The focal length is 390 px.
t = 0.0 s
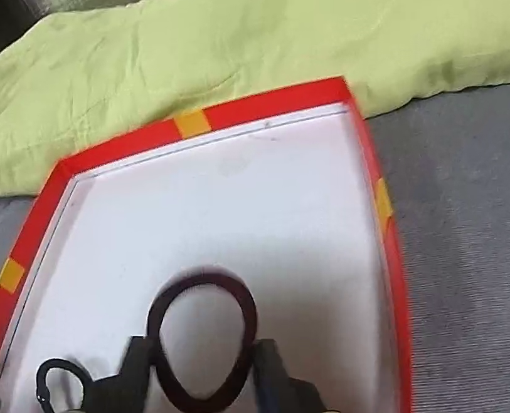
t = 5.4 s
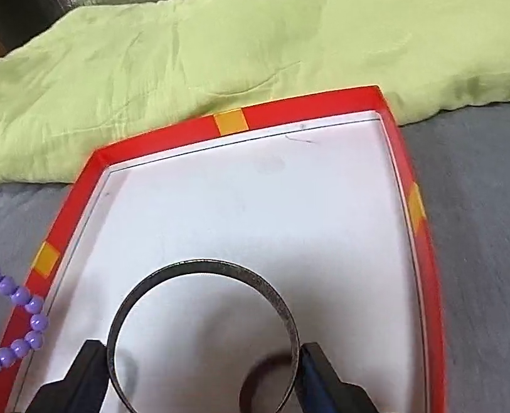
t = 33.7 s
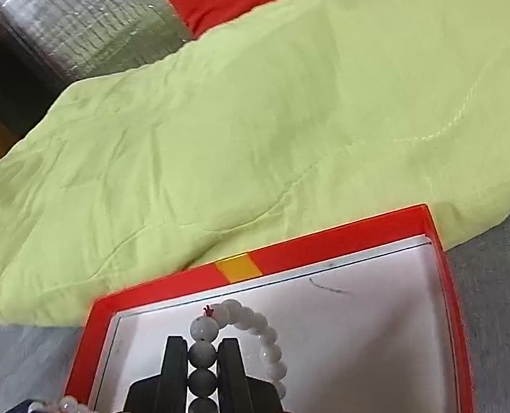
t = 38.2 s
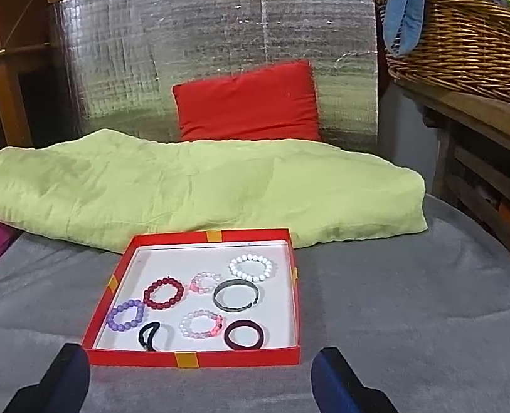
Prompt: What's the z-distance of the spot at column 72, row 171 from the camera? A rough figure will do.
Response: ~723 mm

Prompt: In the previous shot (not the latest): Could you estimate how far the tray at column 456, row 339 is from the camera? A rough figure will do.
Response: ~145 mm

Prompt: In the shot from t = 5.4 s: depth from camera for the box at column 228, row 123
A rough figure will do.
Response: ~315 mm

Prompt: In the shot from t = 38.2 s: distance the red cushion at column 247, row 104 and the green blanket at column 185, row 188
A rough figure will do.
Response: ~490 mm

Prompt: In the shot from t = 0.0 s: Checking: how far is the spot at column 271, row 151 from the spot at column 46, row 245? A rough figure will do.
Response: ~200 mm

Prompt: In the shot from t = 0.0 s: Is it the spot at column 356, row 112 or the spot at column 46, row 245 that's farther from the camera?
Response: the spot at column 46, row 245

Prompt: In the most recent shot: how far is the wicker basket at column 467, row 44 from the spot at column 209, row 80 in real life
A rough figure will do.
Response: ~728 mm

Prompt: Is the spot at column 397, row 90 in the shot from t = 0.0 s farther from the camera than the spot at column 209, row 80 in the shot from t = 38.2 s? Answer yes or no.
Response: no

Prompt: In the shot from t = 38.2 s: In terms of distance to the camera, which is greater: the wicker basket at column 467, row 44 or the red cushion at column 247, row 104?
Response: the red cushion

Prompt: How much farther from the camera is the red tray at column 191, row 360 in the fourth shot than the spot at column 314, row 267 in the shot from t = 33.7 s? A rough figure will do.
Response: 176 mm

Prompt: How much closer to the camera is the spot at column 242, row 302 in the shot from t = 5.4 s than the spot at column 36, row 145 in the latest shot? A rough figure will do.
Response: 854 mm

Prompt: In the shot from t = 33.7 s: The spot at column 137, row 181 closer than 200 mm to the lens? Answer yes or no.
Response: no

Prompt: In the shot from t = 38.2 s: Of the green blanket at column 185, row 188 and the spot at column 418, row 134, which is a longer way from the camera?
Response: the spot at column 418, row 134

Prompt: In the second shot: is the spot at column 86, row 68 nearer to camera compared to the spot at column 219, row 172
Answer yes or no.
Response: no

